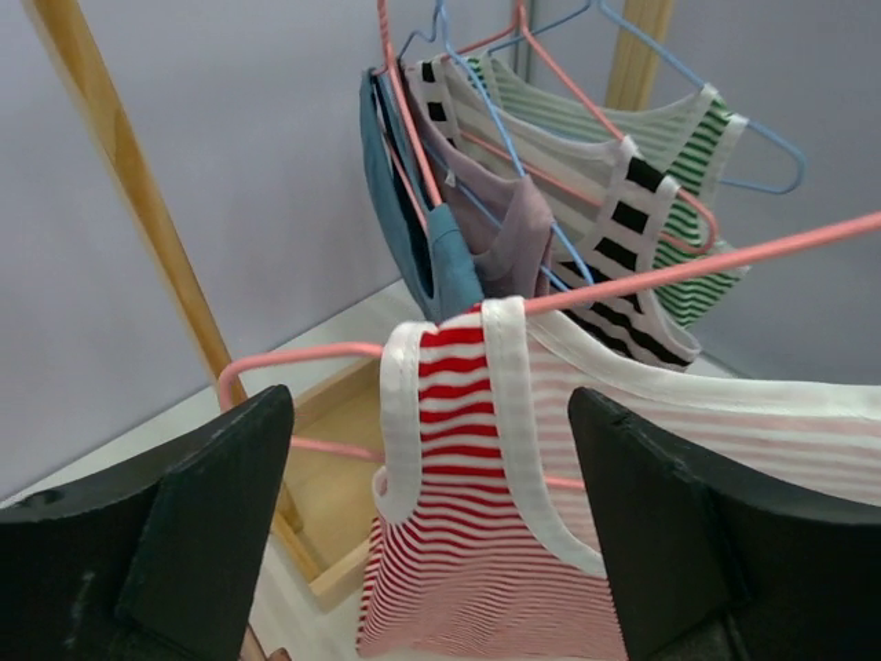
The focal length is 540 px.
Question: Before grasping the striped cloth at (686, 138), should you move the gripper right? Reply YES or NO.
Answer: YES

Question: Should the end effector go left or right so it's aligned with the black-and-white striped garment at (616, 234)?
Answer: right

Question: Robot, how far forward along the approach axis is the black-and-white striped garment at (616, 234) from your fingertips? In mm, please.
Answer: 259 mm

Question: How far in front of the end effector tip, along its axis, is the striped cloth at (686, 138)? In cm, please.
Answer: 33.5 cm

